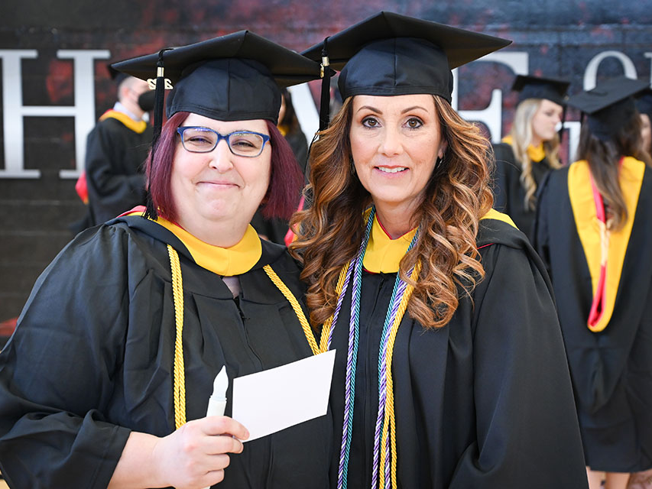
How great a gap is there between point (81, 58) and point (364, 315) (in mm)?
4971

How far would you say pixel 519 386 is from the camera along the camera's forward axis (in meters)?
1.62

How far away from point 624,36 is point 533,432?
5291mm

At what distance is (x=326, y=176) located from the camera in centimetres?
205

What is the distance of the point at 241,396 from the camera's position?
140 cm

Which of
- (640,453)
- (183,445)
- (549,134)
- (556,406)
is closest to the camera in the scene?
(183,445)

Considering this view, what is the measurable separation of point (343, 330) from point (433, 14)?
473 cm

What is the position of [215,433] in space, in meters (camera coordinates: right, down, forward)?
(-0.22, 0.37, 1.40)

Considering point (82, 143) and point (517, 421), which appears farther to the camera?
point (82, 143)

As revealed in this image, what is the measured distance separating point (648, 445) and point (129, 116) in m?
3.85

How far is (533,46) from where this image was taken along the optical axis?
604 centimetres

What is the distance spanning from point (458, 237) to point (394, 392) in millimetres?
418

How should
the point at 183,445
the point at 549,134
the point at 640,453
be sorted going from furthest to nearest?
1. the point at 549,134
2. the point at 640,453
3. the point at 183,445

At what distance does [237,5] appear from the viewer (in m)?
6.02

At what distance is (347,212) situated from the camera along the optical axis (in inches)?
81.3

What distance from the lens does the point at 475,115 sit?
6.10 metres

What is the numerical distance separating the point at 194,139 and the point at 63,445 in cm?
75

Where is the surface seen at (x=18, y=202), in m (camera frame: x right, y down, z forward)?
(-2.66, -0.36, 6.12)

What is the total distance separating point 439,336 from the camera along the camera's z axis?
1.72 meters

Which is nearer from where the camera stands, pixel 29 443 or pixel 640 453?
pixel 29 443

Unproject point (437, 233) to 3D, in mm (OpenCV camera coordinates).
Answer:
(287, -29, 1823)

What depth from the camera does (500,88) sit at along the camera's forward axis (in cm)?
608

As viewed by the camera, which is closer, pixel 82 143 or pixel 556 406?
pixel 556 406
